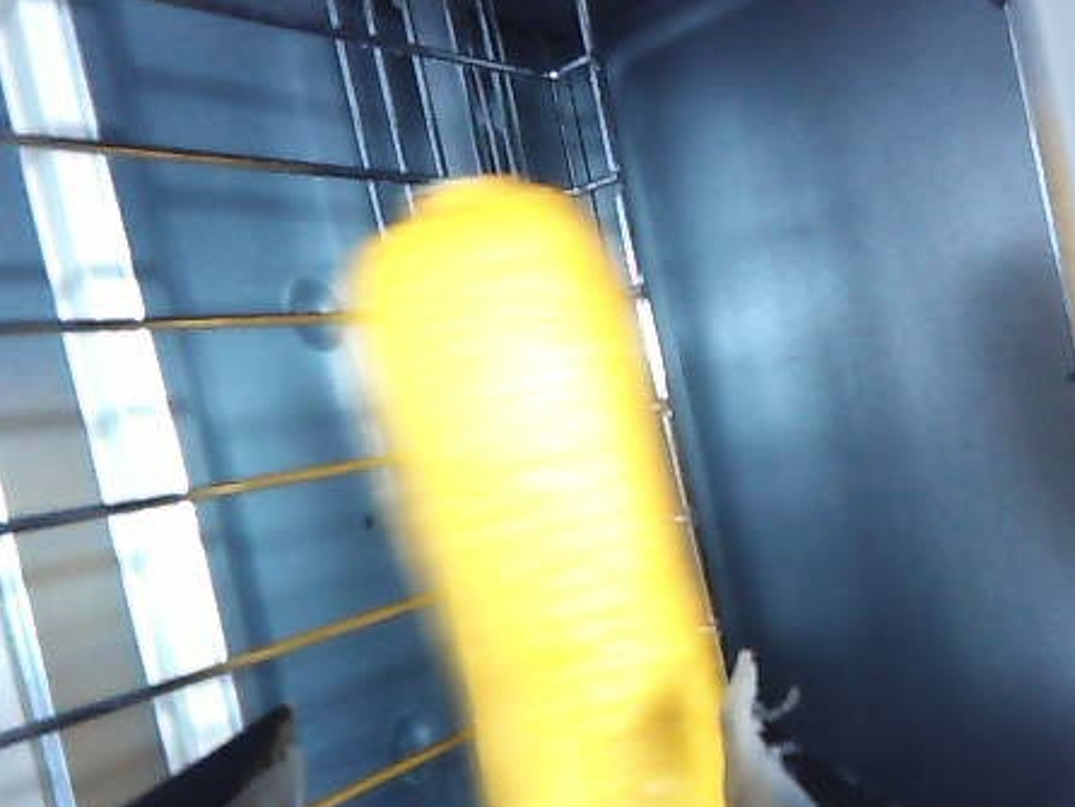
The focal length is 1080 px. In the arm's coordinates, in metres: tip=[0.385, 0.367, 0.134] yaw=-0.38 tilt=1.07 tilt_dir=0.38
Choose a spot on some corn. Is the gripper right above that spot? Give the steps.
Corn: at (562, 678)
Spot straight below the gripper: (31, 760)
Offset right in the image: about 0.020 m
Offset up in the image: about 0.010 m
Image right, in the arm's axes = (cos(yaw), sin(yaw)) = (cos(-0.38), sin(-0.38)) = (0.929, -0.371)
Image up, in the arm's axes = (-sin(yaw), cos(yaw)) = (0.371, 0.929)
Move = offset right * image right + offset up * image up = 0.020 * (0.929, -0.371) + 0.010 * (0.371, 0.929) = (0.022, 0.002) m
Target = tip + move = (0.385, 0.367) + (0.022, 0.002) = (0.407, 0.369) m
Length of the move = sqrt(0.022^2 + 0.002^2) = 0.022 m
Lined up (within 0.02 m)? 0.022 >= 0.02, so no
